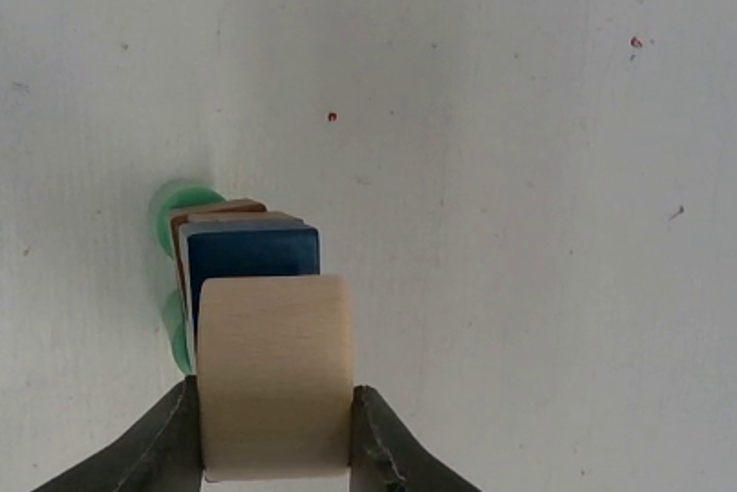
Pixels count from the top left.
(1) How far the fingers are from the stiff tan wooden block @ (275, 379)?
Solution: about 16 mm
